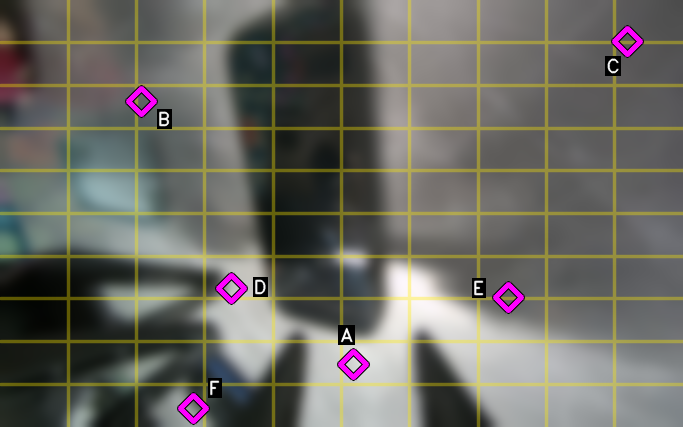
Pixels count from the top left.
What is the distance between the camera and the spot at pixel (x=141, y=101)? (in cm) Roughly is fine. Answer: 18
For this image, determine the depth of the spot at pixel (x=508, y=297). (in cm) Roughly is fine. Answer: 10
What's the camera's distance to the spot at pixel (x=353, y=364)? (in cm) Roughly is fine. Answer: 15
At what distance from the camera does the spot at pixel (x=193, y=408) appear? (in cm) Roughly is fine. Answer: 26
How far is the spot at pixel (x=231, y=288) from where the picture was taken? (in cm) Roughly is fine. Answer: 18
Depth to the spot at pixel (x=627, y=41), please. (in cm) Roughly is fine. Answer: 7
